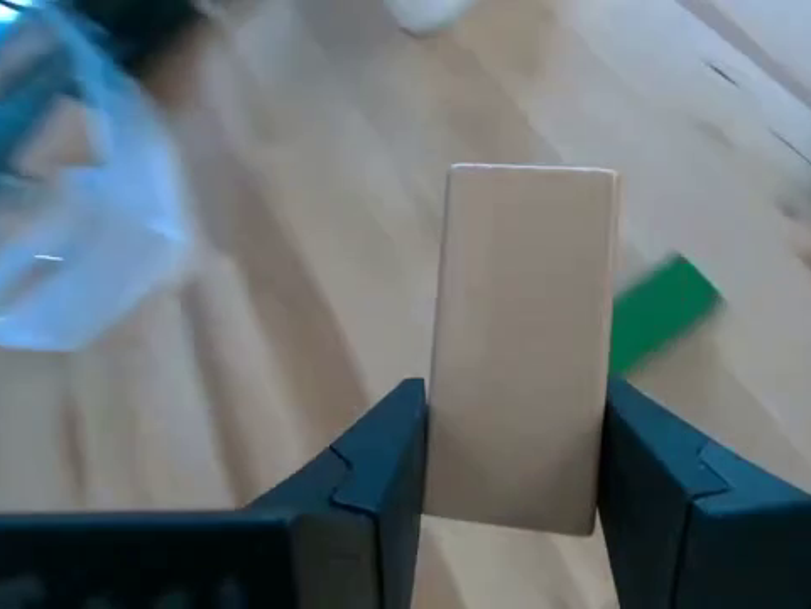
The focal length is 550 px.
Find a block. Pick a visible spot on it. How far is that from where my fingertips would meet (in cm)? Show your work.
Where the fingertips would meet: pixel (501, 399), depth ≈ 10.9 cm
Block: pixel (526, 285), depth ≈ 9.4 cm
Ahead = object depth - fingertip depth = 9.4 - 10.9 = -1.5 cm
Right of the fingertips ≈ 0.3 cm
Down from the fingertips ≈ -2.2 cm
Straight-line distance = √(ahead² + right² + down²) = √((-1.5)² + 0.3² + (-2.2)²) = 2.7 cm
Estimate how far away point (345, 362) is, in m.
0.268
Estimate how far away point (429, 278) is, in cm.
26.5
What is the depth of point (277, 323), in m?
0.292
